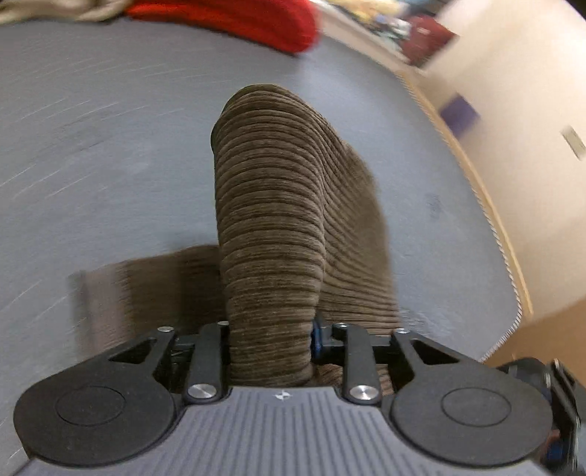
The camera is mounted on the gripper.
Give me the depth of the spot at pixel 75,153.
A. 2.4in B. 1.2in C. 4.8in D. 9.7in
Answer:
D. 9.7in
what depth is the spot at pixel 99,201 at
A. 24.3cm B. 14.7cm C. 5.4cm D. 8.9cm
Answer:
A. 24.3cm
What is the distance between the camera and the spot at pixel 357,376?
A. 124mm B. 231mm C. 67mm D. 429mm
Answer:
C. 67mm
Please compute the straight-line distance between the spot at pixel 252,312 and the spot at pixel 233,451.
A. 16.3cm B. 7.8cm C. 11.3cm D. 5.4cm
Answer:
D. 5.4cm
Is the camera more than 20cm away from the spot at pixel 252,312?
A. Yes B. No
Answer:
B. No
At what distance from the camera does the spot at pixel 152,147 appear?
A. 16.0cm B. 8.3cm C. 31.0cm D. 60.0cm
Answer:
C. 31.0cm
